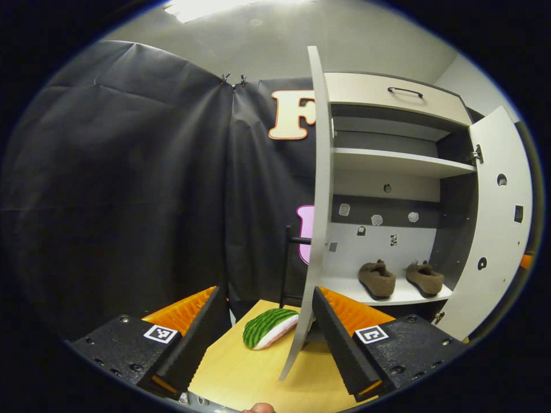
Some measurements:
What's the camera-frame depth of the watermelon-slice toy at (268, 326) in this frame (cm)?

49.9 centimetres

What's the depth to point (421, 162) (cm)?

36.0 centimetres

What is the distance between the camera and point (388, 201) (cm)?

59.7 centimetres

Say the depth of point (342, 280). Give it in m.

0.528 metres

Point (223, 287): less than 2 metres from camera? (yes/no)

yes

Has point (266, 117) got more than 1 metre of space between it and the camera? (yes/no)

no

